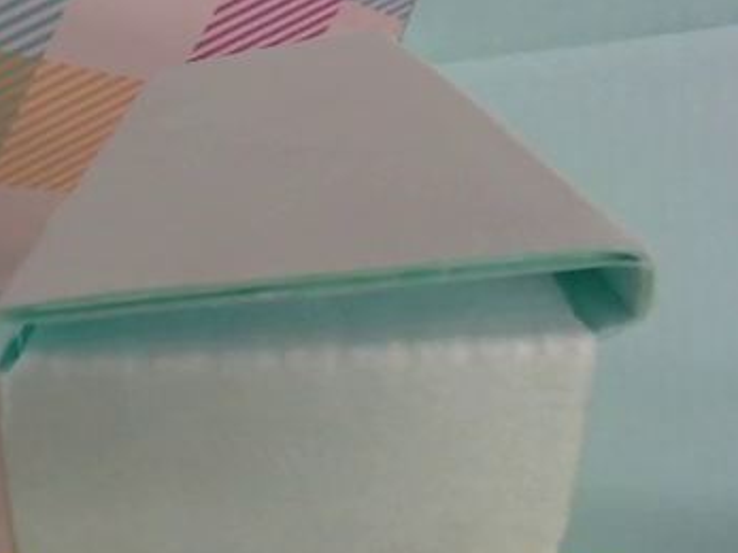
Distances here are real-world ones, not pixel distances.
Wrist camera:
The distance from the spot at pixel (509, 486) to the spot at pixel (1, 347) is 4 cm.
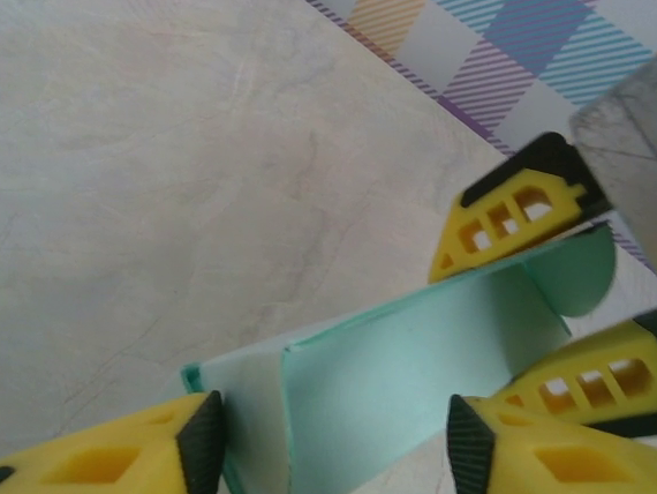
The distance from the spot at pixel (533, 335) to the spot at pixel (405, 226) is 20 cm.
